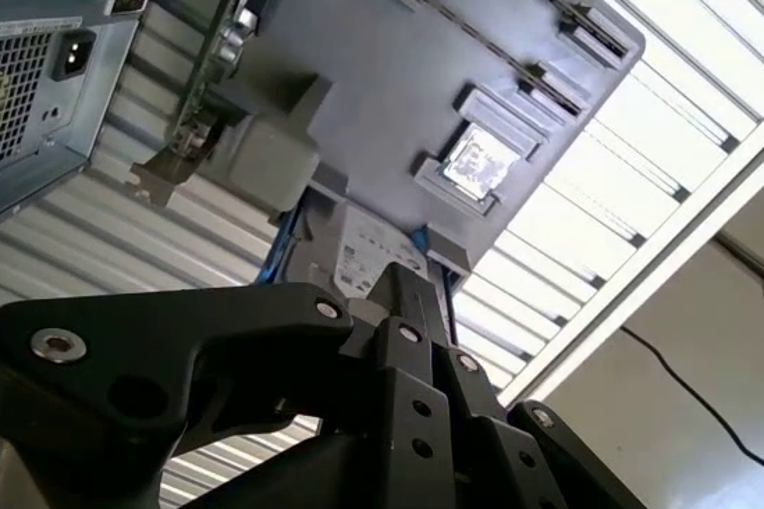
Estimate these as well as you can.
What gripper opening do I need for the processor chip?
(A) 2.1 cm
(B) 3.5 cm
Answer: B
